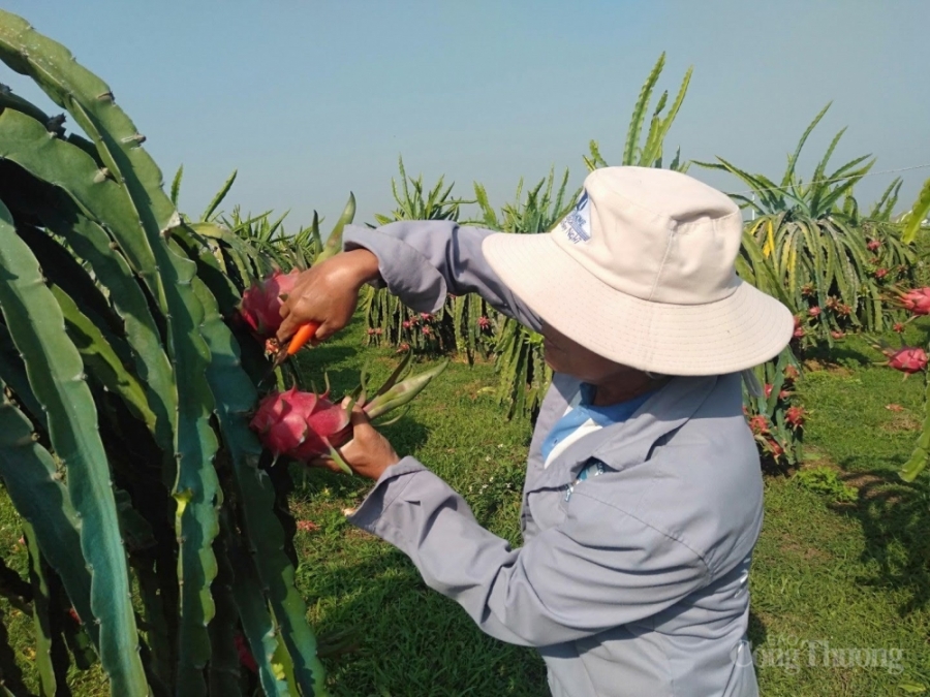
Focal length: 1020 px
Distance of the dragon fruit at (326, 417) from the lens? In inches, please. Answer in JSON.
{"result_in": 43.7}
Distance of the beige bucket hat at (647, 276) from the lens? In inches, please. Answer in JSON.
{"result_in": 45.8}
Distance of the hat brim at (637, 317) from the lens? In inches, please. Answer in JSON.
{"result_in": 46.2}
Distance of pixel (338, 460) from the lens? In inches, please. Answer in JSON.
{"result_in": 44.3}
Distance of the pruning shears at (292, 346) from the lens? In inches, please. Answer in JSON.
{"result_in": 45.4}
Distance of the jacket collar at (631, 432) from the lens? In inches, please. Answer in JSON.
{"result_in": 48.8}
